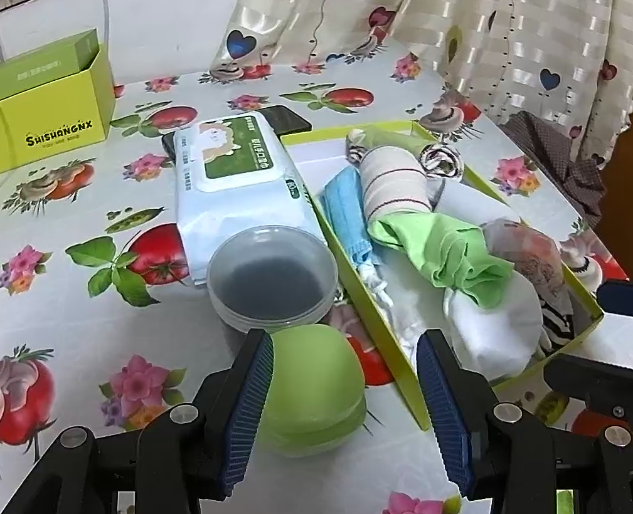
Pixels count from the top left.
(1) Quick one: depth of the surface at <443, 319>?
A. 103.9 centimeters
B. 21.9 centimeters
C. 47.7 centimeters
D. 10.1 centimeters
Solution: B.
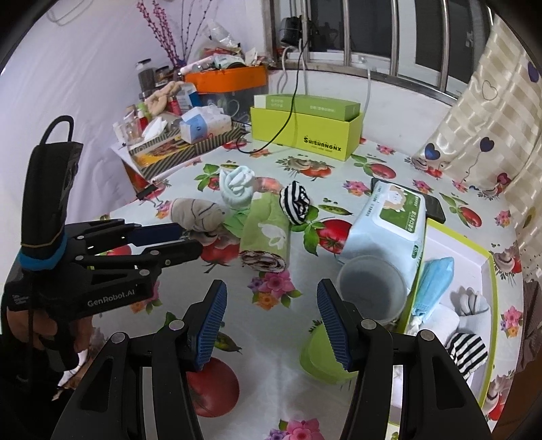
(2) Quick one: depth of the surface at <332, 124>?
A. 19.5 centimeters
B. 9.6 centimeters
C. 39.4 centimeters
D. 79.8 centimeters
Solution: C.
